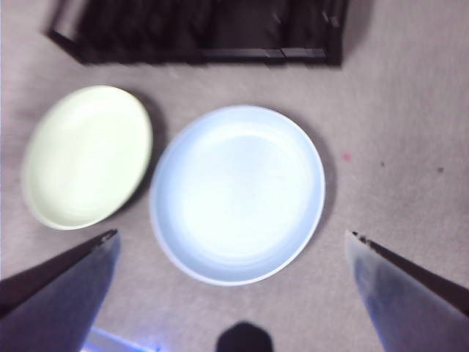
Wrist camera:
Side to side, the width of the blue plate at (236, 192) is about 20.8 centimeters.
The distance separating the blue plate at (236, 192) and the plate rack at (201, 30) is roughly 23.0 centimeters.
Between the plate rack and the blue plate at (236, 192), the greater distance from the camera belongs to the plate rack.
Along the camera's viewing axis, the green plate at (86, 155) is 46.7 centimeters out.
